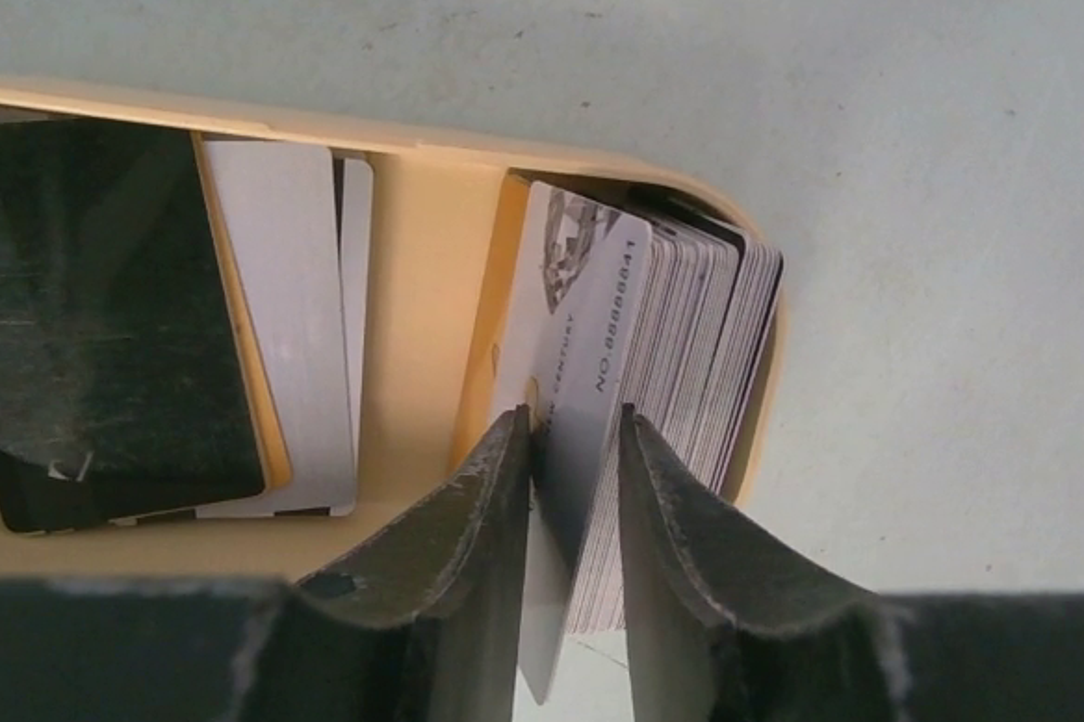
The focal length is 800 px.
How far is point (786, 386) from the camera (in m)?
0.23
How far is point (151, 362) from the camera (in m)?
0.17
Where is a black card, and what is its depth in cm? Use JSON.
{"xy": [52, 212], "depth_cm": 15.2}
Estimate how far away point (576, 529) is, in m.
0.14
